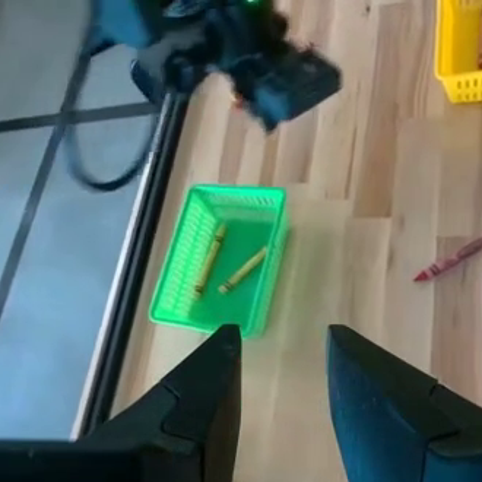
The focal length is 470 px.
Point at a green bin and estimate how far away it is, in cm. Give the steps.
Position in the image: (247, 206)
Edges: (171, 243), (277, 270)
Size in pixels = sqrt((277 - 171)^2 + (270 - 243)^2) = 109 px
Real size: about 11.5 cm
Depth = focal length * real size / size in pixels = 470 * 11.5 / 109 = 49.6 cm
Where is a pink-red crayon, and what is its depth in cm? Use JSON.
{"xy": [444, 263], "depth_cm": 42.9}
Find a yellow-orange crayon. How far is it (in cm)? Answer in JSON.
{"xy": [221, 228], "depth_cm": 53.0}
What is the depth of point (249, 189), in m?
0.48
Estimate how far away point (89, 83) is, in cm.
220.8
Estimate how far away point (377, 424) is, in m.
0.07
